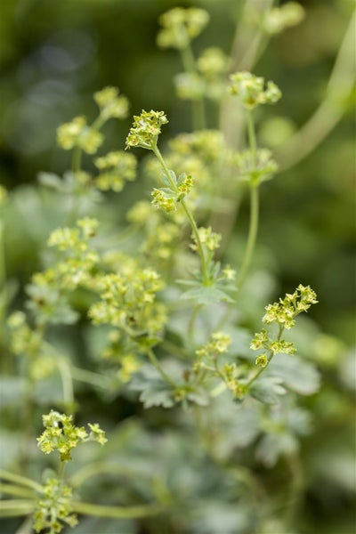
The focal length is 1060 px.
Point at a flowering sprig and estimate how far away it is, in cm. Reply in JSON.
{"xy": [283, 322], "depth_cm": 40.2}
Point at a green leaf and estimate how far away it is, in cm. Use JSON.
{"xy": [206, 295], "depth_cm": 43.8}
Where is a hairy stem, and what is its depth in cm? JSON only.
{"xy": [188, 216], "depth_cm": 41.7}
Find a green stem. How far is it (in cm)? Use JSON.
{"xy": [253, 206], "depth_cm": 47.8}
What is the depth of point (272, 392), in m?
0.456
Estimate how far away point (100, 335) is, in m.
0.635
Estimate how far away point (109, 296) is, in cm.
45.0
